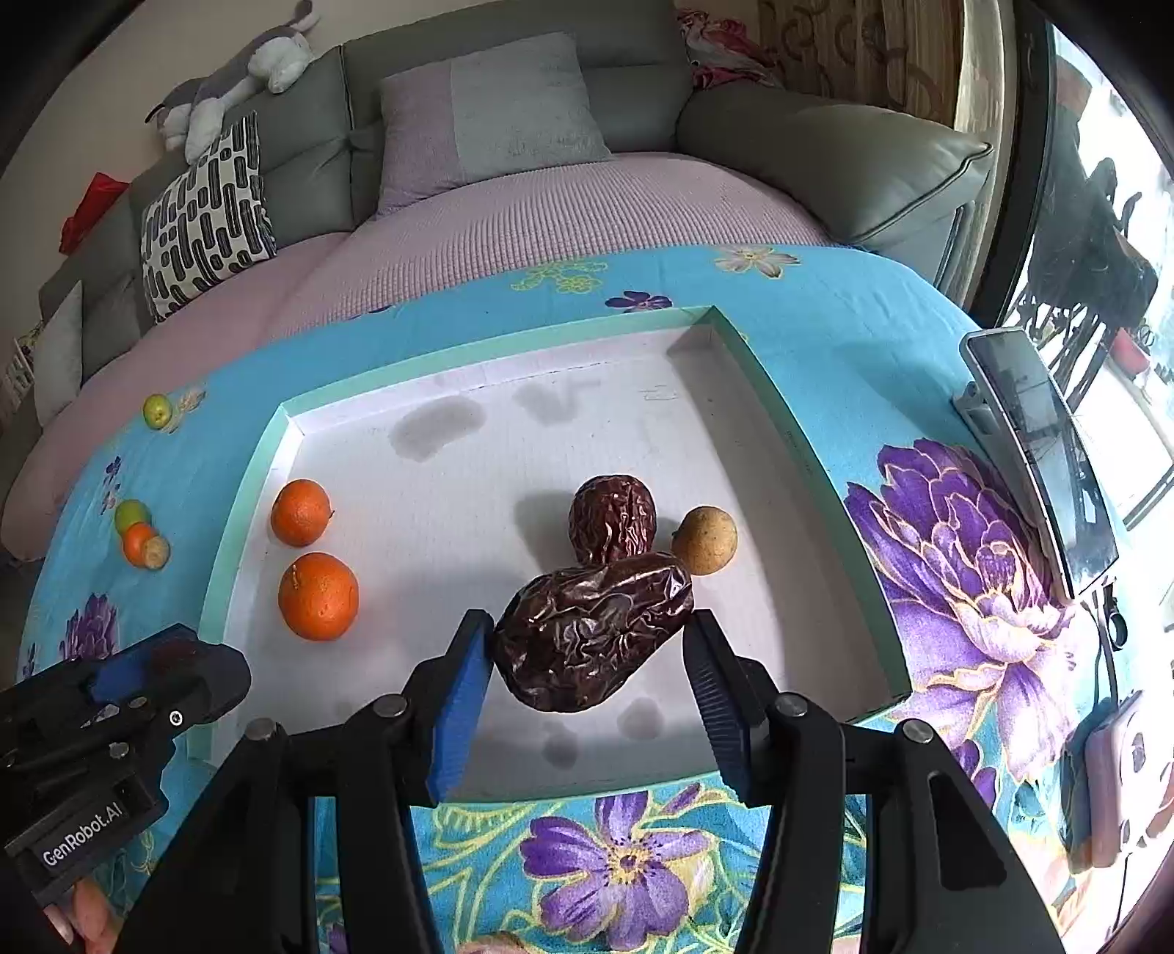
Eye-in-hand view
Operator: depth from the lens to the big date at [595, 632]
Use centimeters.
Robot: 10.6 centimeters
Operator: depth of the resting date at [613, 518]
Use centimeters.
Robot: 16.6 centimeters
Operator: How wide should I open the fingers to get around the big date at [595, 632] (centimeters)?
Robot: 3.4 centimeters
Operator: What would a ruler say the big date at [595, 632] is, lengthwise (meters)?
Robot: 0.054 meters
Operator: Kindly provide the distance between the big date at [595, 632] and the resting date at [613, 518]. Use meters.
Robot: 0.066 meters
